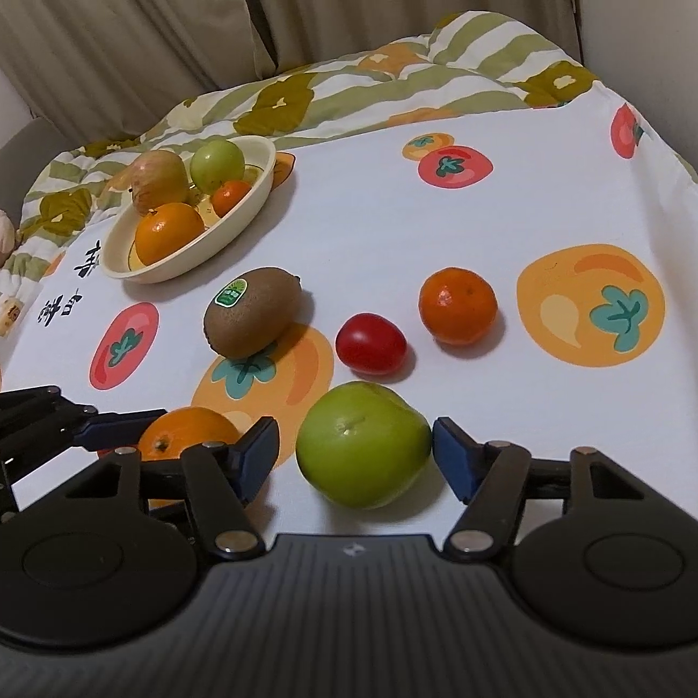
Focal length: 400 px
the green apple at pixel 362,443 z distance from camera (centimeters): 12.3
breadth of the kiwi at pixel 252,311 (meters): 0.044
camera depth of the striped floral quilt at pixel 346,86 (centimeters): 78.8
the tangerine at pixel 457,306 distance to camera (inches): 7.3
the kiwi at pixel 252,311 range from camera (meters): 0.219
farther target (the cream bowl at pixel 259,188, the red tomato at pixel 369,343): cream bowl
